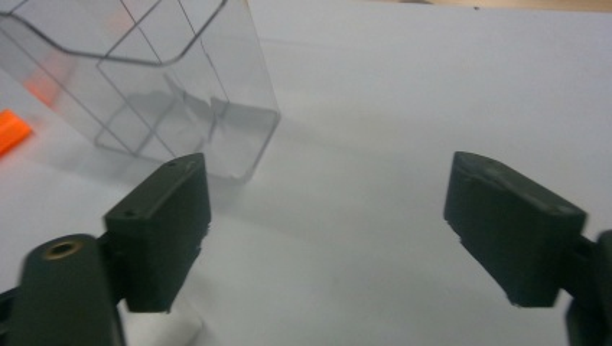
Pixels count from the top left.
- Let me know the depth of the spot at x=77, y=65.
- 5.2 in
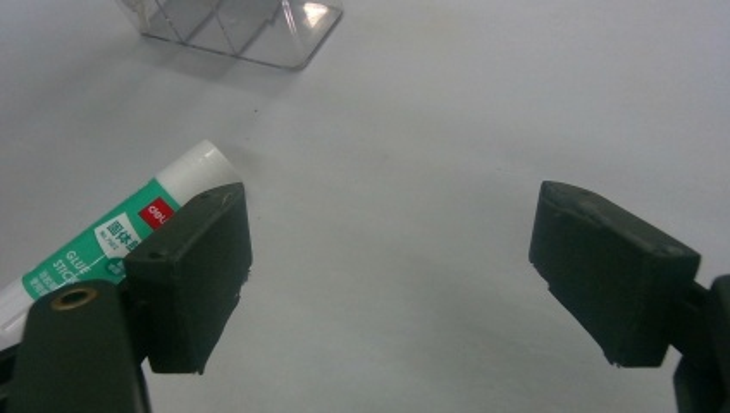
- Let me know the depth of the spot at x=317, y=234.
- 6.1 in
